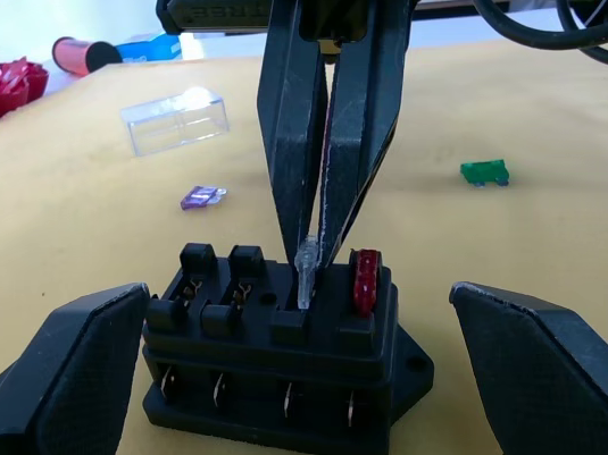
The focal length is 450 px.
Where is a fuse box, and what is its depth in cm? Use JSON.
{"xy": [275, 367], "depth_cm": 11.0}
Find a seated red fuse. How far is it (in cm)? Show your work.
Pixel: (365, 281)
Edge pixels: (364, 317), (369, 250)
Size in the image = sqrt((369 - 364)^2 + (317 - 250)^2) = 67 px
Actual size ≈ 1.6 cm
Depth = focal length * actual size / size in the image = 450 * 1.6 / 67 = 10.7 cm
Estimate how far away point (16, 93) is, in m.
0.453
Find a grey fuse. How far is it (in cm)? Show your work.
Pixel: (306, 268)
Edge pixels: (306, 237), (306, 309)
Size in the image = 309 - 237 = 72 px
Actual size ≈ 1.9 cm
Depth = focal length * actual size / size in the image = 450 * 1.9 / 72 = 11.9 cm
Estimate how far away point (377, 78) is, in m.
0.107
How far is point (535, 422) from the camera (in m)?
0.070
